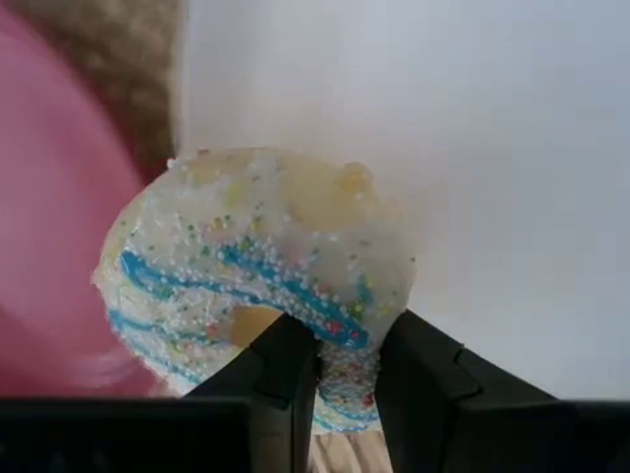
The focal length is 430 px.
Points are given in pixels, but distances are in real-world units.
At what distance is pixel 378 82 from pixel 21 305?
0.663ft

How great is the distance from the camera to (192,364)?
99 millimetres

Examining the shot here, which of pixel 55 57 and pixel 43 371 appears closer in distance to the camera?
pixel 55 57

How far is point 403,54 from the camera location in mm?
114

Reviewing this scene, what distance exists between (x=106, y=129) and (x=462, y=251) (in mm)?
116

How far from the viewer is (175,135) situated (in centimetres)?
15.4

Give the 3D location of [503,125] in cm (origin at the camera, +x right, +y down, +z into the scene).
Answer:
(5.0, -3.0, 11.5)

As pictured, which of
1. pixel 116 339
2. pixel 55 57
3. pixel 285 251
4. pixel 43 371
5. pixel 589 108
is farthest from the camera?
pixel 43 371

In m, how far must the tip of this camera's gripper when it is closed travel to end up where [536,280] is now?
0.061

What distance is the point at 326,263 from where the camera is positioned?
0.256 ft

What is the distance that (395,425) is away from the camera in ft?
0.263

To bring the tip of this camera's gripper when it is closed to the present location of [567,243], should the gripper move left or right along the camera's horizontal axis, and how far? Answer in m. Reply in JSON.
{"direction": "right", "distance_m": 0.064}

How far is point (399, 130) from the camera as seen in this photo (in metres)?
0.121

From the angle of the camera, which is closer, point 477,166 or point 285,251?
point 285,251

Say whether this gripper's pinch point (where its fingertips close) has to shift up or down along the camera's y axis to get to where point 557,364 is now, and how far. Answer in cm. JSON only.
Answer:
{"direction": "down", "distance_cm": 2.0}

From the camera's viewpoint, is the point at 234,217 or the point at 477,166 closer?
the point at 234,217

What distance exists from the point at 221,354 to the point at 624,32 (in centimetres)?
12.0

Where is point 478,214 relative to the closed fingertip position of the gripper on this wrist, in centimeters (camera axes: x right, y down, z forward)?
(4.0, -2.7, 1.4)

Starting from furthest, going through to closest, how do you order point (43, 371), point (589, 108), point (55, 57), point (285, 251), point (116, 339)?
point (43, 371), point (116, 339), point (55, 57), point (589, 108), point (285, 251)

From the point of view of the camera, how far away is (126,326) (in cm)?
9.9

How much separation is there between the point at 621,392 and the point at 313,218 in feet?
0.384

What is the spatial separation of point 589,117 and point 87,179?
0.174m

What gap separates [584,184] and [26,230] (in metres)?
0.218

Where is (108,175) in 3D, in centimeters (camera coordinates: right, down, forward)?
(-8.1, -2.4, 16.3)

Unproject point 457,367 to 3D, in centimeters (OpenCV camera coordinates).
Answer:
(2.2, 2.1, 6.7)

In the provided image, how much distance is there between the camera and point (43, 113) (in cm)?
16.4

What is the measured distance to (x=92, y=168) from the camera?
16.7 centimetres
